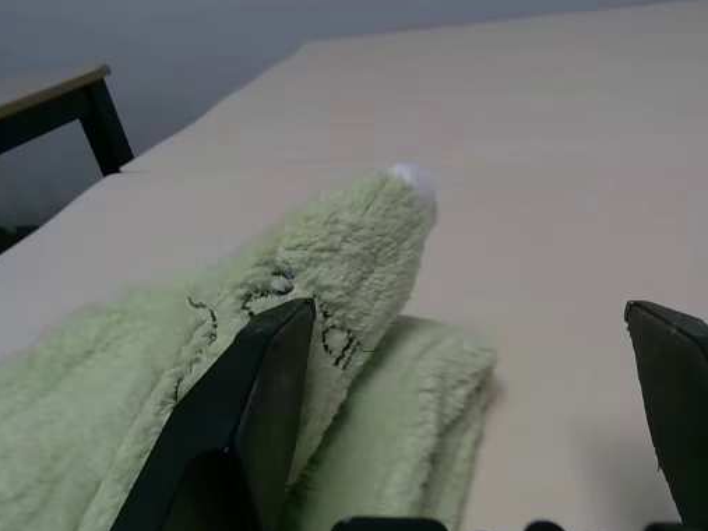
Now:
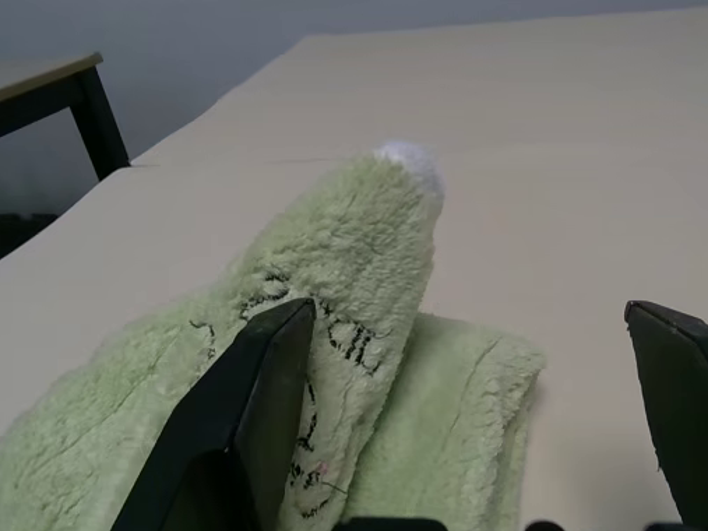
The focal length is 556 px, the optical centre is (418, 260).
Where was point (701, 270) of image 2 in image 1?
[693, 266]
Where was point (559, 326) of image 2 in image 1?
[542, 325]
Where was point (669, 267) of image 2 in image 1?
[660, 264]
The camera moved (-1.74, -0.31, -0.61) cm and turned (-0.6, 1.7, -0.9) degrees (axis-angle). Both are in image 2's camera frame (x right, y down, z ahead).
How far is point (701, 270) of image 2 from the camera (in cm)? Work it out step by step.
Same point in image 1: (693, 266)
Lens distortion: small
Without the rotation = (693, 266) rotated by (0.6, -1.7, 0.9) degrees = (673, 264)
Shift in x = 673 - 701 = -28 px
Pixels from centre = 673 - 418 = 255 px
Depth = (focal length * move right - pixels from centre * move ahead) / shift = (556 * (-1.74) - 255 * (-0.61)) / (-28) = (-967.44 - (-155.55)) / (-28) = -811.89 / (-28) = 29.0 cm
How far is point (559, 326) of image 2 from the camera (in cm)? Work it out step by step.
Same point in image 1: (542, 325)
Lens distortion: small
Without the rotation = (542, 325) rotated by (0.6, -1.7, 0.9) degrees = (524, 321)
Shift in x = 524 - 559 = -35 px
Pixels from centre = 524 - 418 = 106 px
Depth = (focal length * move right - pixels from centre * move ahead) / shift = (556 * (-1.74) - 106 * (-0.61)) / (-35) = (-967.44 - (-64.66)) / (-35) = -902.78 / (-35) = 25.8 cm
